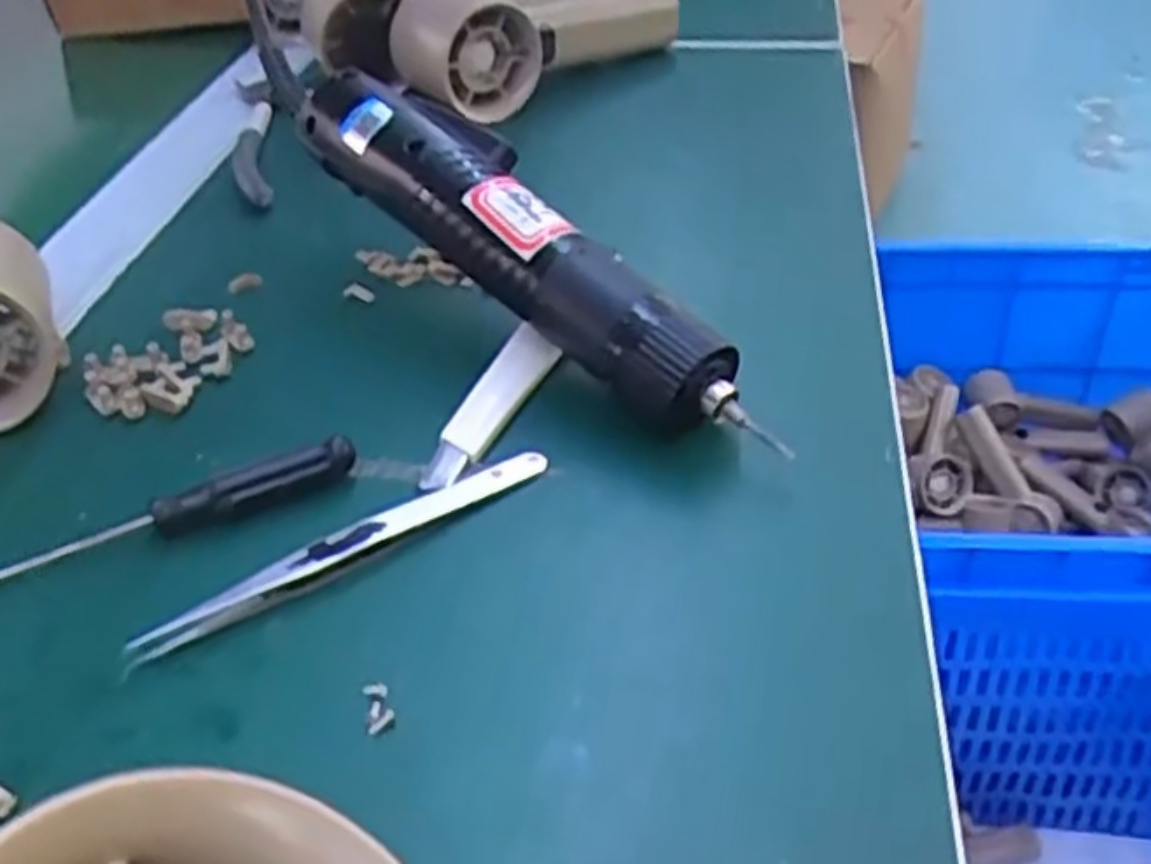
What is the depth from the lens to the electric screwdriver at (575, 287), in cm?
39.2
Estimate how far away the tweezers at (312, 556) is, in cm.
32.1
